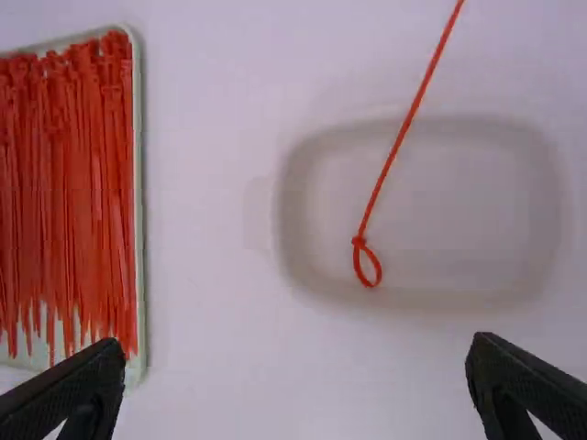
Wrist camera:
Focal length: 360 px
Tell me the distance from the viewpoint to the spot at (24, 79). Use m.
0.410 m
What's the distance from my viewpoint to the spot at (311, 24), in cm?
30.0 cm
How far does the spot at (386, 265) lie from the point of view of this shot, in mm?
280 mm
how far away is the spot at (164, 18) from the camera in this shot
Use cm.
35.1 cm
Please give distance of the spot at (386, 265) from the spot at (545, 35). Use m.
0.193 m
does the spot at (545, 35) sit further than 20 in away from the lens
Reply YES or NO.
NO
